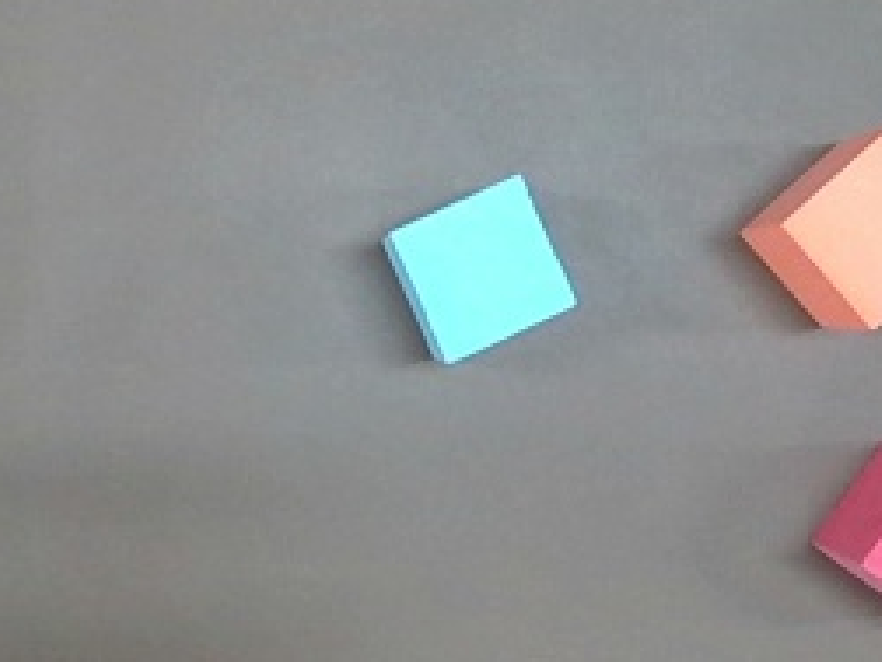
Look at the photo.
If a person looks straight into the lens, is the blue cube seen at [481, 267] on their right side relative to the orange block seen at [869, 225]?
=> yes
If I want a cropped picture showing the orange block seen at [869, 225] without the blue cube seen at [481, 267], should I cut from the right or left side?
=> left
